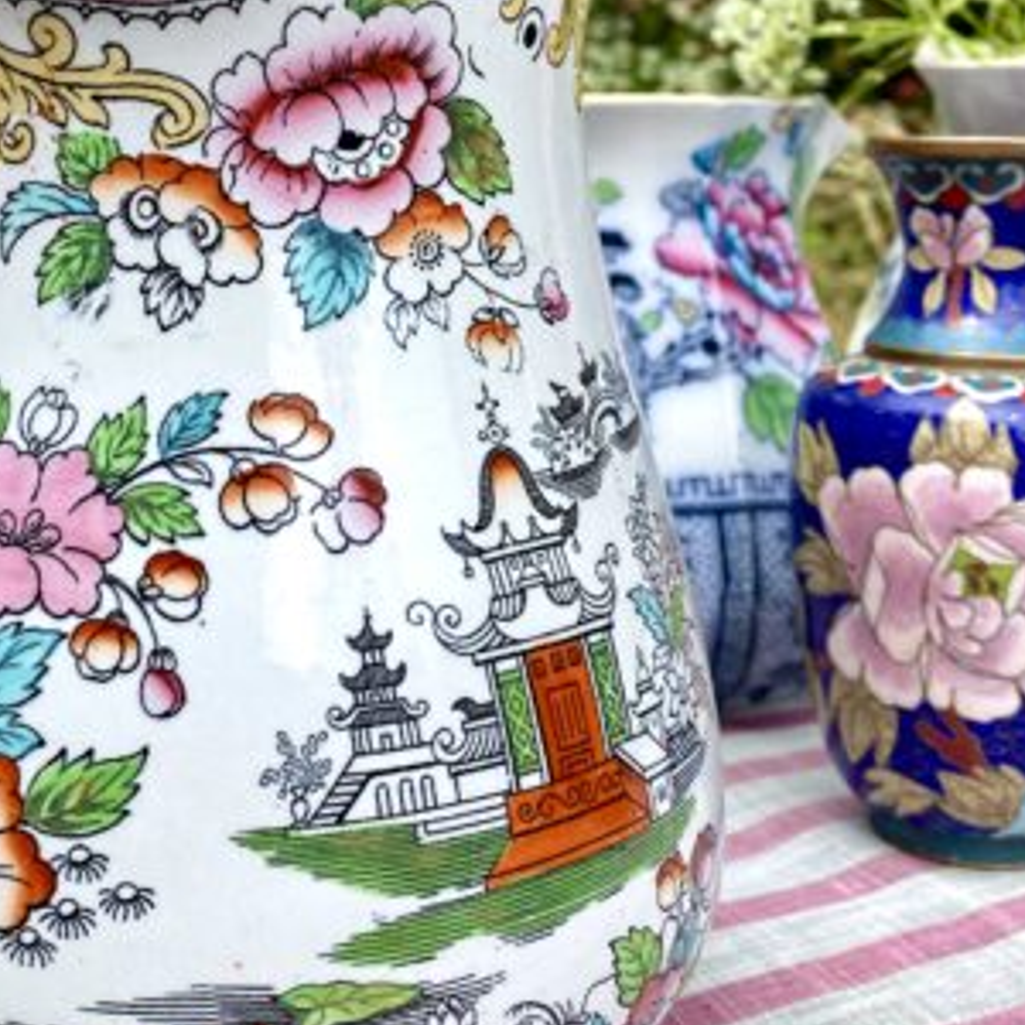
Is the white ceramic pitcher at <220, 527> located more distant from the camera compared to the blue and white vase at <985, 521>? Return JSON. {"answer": false}
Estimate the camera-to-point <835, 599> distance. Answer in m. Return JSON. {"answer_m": 0.523}
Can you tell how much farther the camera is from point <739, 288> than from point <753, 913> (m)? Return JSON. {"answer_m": 0.101}
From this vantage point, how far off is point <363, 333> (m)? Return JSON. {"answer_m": 0.374}
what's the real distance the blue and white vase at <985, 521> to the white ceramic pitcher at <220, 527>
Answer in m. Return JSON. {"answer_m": 0.190}
